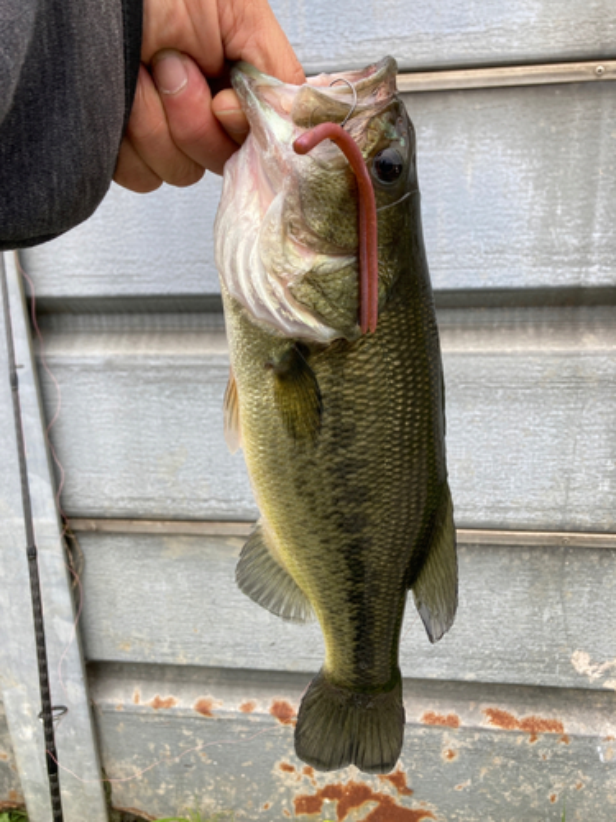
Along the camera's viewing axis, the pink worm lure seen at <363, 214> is 0.36 m out.
